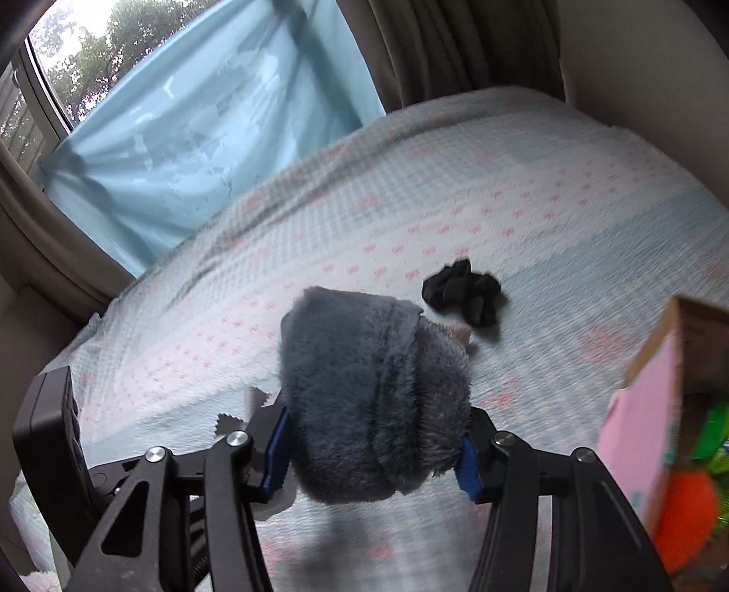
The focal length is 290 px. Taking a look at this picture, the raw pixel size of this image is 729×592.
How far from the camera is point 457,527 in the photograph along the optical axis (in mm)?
154

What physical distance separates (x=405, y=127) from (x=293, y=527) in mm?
649

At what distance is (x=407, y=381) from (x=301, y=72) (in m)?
0.940

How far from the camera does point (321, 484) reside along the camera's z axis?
0.088 metres

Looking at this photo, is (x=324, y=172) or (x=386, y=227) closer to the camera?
(x=386, y=227)

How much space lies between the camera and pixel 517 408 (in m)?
0.193

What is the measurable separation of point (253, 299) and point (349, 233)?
174 millimetres

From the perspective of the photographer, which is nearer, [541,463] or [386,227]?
[541,463]

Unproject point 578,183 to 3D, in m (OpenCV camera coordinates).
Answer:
(0.294, -0.160, 0.298)

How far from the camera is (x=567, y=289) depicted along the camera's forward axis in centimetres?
23.0

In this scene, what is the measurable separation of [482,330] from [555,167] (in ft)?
0.992

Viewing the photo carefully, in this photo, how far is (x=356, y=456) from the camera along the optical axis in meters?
0.087

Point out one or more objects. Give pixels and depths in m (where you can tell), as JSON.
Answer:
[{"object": "fluffy blue-grey slipper", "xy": [372, 397], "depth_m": 0.090}, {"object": "light blue curtain", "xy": [202, 127], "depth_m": 0.712}, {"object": "orange plush toy", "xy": [684, 520]}, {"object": "pink cardboard box", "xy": [651, 402]}]

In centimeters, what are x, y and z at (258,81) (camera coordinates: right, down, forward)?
(-32.3, -65.8, 66.1)

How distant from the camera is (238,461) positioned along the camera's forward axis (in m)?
0.068

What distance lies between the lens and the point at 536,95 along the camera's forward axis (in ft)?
1.576

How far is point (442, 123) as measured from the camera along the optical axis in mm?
500

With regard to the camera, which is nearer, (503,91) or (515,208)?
(515,208)
